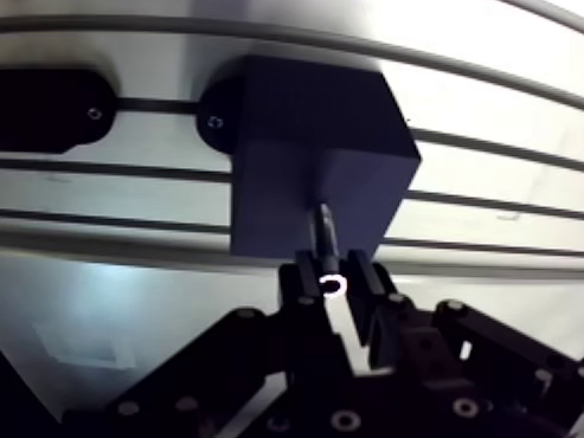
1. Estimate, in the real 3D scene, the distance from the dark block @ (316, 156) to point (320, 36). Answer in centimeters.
approx. 7.8 centimeters
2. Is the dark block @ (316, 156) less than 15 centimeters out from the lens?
nope
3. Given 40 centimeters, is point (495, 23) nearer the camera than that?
yep
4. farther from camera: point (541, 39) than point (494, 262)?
nope
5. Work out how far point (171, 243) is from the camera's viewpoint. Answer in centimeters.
approx. 32.5 centimeters
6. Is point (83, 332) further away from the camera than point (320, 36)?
yep
